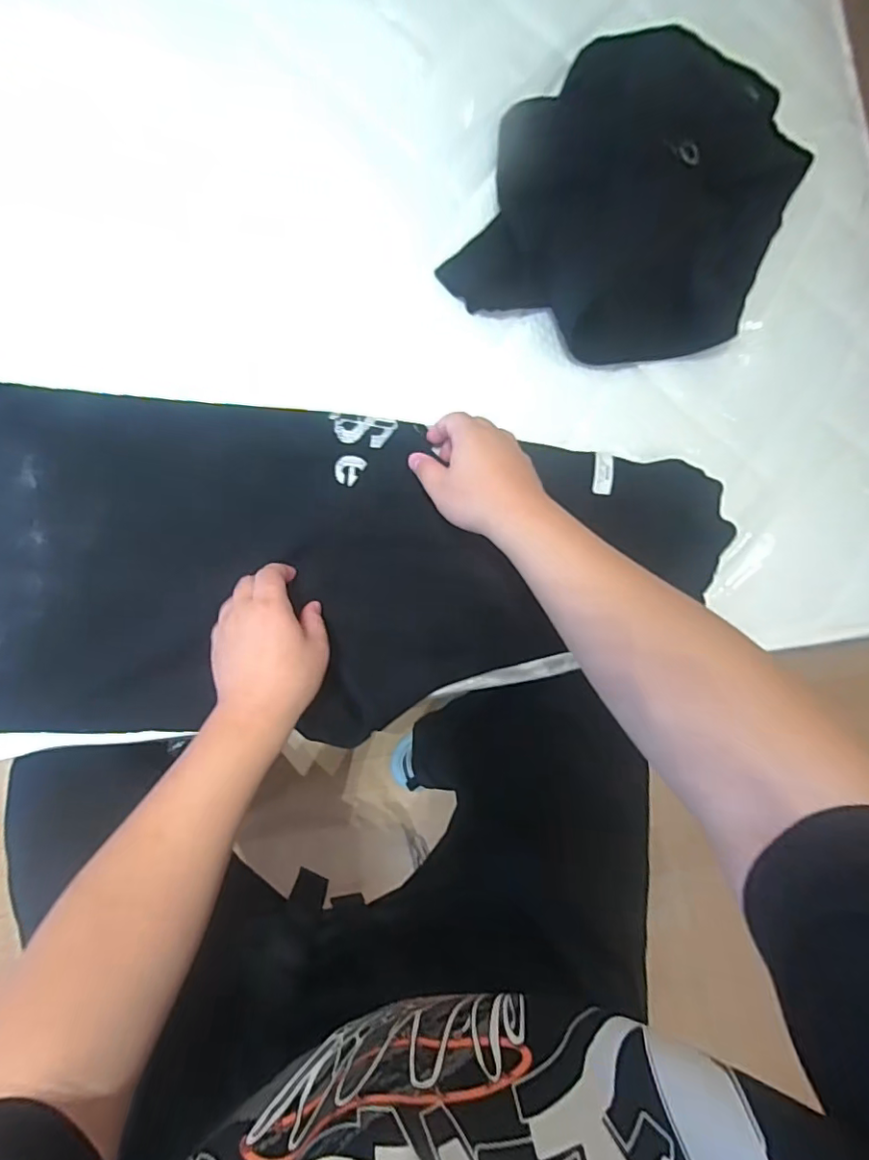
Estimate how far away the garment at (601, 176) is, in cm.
50.9
